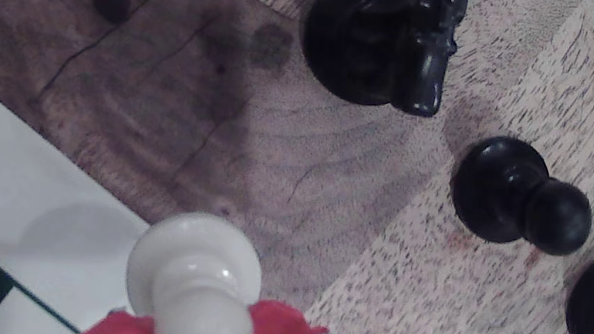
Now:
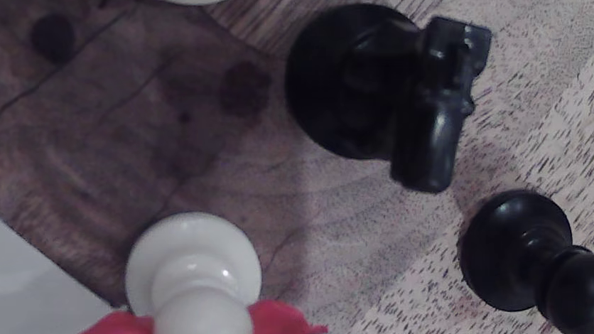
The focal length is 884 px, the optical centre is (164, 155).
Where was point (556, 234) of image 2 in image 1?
[534, 172]
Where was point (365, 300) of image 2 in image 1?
[372, 230]
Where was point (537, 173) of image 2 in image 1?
[518, 123]
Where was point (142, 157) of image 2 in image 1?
[185, 102]
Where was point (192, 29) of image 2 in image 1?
out of view
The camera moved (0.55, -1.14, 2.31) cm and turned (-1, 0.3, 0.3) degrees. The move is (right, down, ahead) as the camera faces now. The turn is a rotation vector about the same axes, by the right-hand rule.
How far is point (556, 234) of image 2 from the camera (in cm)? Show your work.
Match in image 1: (534, 172)
Lens distortion: too large to triangulate
Depth ≈ 11.5 cm
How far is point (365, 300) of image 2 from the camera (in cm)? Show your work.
Match in image 1: (372, 230)
Lens distortion: too large to triangulate
Depth ≈ 12.6 cm
